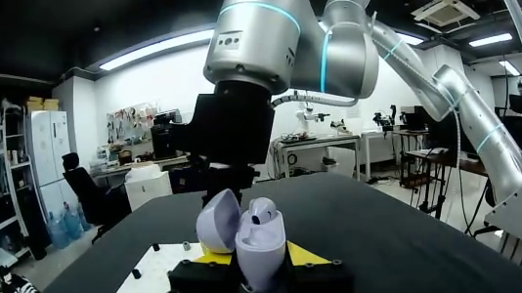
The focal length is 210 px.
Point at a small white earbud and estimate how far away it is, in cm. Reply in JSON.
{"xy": [262, 210], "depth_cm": 10.6}
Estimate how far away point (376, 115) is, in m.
2.710
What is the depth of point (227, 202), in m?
0.114
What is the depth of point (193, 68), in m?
2.869
